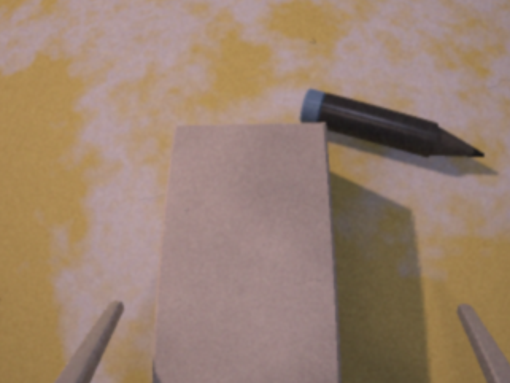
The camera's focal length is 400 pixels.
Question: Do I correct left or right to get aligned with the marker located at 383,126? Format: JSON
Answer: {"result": "right"}

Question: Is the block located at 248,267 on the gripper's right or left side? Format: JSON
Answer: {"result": "left"}

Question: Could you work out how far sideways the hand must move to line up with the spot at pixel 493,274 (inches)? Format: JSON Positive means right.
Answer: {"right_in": 3.4}

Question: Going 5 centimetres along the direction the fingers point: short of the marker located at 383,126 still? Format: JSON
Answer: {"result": true}

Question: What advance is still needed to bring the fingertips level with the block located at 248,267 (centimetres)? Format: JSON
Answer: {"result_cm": 1.1}

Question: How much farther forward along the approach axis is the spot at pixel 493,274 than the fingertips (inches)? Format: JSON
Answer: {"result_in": 1.4}

